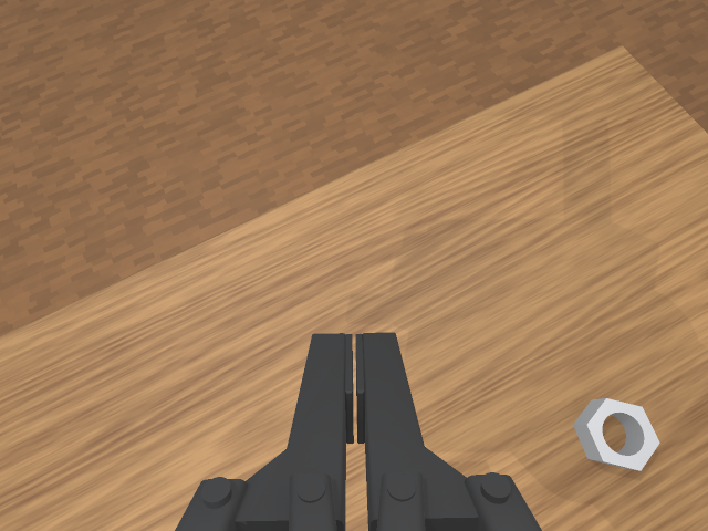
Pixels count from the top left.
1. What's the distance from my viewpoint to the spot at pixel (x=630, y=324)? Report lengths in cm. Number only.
21.2
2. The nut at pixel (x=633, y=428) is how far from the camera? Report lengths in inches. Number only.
7.5
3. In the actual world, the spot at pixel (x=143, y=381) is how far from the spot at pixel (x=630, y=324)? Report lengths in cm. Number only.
23.6
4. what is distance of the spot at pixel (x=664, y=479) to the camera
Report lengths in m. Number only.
0.189
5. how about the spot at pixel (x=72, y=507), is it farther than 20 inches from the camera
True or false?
False.
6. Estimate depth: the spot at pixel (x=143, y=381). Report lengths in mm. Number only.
209
